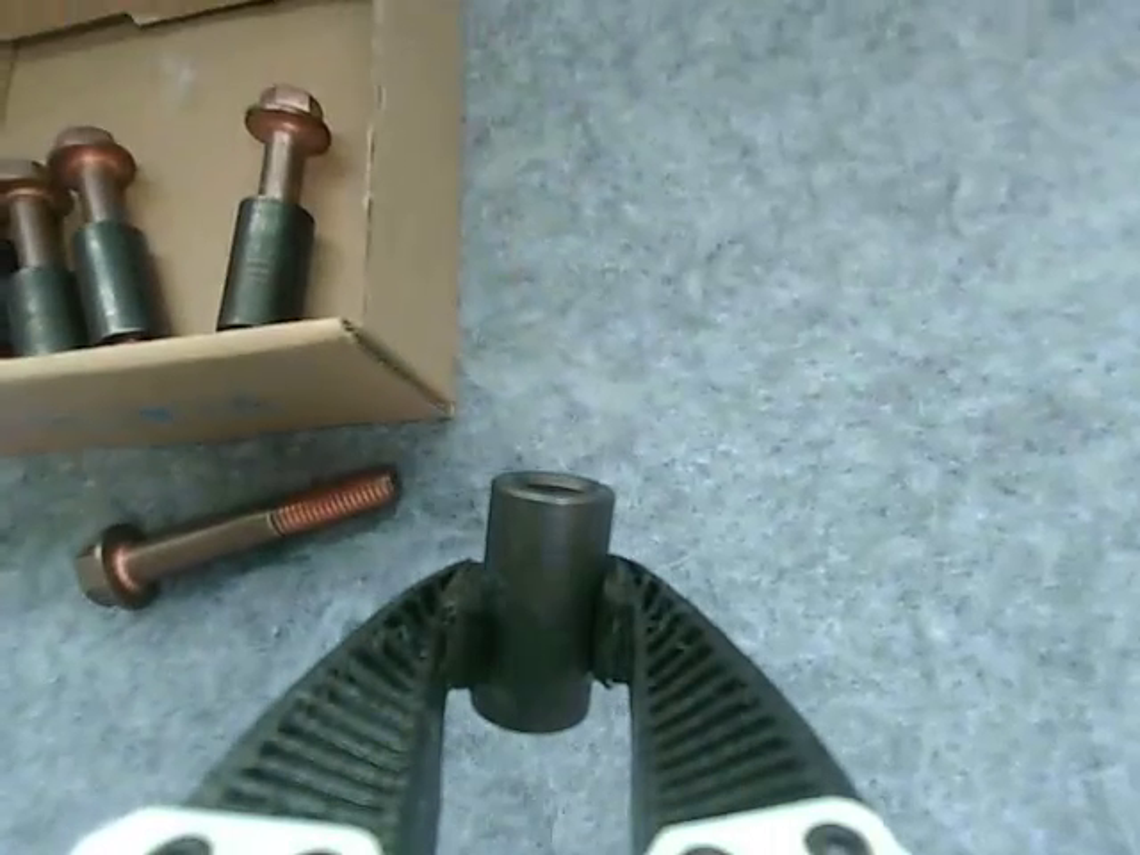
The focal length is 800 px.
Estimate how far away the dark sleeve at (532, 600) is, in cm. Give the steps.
True size: about 1.6 cm
Edge pixels: (487, 594), (598, 610)
Size in the image = sqrt((598 - 487)^2 + (610 - 594)^2) = 112 px
Distance = focal length * true size / size in the image = 800 * 1.6 / 112 = 11.4 cm
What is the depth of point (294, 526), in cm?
18.4
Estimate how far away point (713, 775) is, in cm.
8.5
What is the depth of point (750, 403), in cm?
17.7
